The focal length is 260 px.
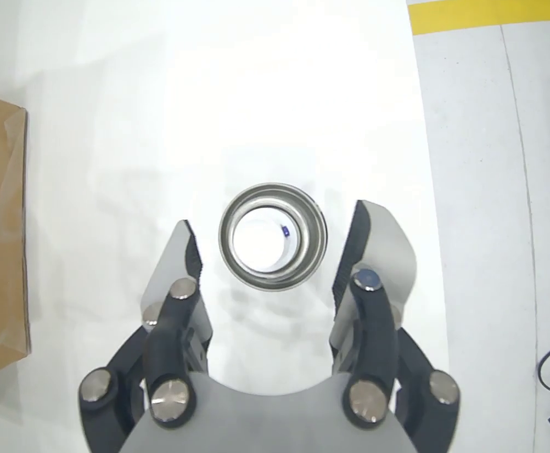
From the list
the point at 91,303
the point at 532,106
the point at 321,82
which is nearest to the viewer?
the point at 321,82

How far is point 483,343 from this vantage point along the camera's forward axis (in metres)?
0.732

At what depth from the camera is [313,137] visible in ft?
0.608

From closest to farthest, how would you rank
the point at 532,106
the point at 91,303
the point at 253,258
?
the point at 253,258
the point at 91,303
the point at 532,106

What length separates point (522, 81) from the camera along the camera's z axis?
663 millimetres

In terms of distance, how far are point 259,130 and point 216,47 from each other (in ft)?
0.244

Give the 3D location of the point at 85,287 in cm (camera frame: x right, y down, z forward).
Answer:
(-16.3, 5.3, 23.0)

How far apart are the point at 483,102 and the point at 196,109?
85.7cm

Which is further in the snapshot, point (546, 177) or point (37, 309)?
point (546, 177)

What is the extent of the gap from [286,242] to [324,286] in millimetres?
99

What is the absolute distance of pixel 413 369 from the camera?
0.228 ft

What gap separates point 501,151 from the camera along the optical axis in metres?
0.689

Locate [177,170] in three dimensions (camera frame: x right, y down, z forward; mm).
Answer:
(-77, -42, 205)

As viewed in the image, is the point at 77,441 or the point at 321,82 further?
the point at 77,441

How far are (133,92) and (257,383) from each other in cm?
25.0

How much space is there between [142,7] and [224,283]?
0.768 ft

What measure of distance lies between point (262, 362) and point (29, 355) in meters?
0.226

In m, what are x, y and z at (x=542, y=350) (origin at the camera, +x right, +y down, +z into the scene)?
(0.747, 0.352, 0.695)

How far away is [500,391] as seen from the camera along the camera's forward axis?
72.6cm

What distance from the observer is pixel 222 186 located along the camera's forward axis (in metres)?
0.200

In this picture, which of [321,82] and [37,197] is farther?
[37,197]

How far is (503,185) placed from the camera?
69.5cm

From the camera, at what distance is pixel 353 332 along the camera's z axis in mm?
75
